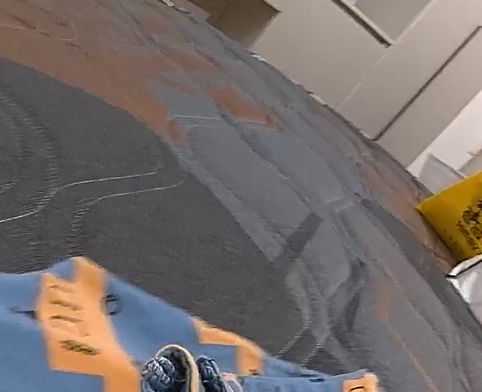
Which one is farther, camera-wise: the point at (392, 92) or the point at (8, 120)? The point at (392, 92) is more distant.
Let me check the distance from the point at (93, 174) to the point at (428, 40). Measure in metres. Approximately 2.00 meters.
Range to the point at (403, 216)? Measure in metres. Roughly 1.00 meters from the viewpoint.
